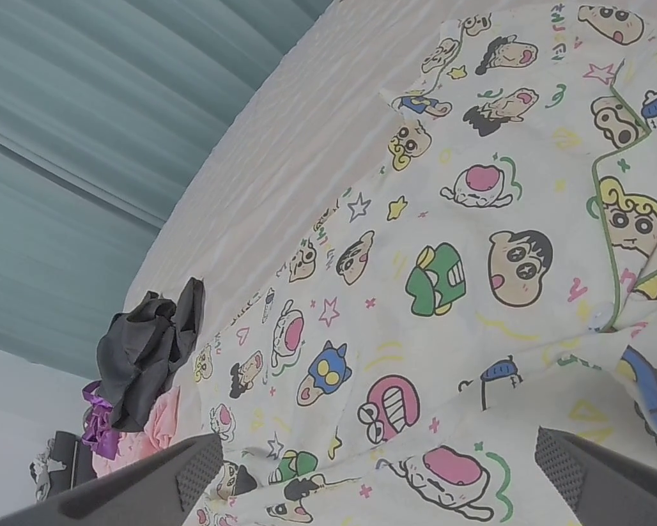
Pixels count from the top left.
Quick one: the spot at pixel (339,512) nearer the lens than the spot at pixel (183,165)?
Answer:
yep
What's the depth of the spot at pixel (284,333) in this frame? Write numbers in words.
Answer:
thirty-one centimetres
Find the distance between the spot at pixel (487,458) and the camera. Write numbers in words.
Answer:
thirteen centimetres
Of the spot at pixel (450,186) and the spot at pixel (149,128), which lies nearer to the camera?
Answer:
the spot at pixel (450,186)
What's the distance to the spot at pixel (395,160) from the camera position? Write numbers in words.
Answer:
twenty-eight centimetres
Estimate how far the spot at pixel (339,512) lies from the spot at pixel (487,458) in the physical scene. Write numbers in words.
Answer:
ten centimetres
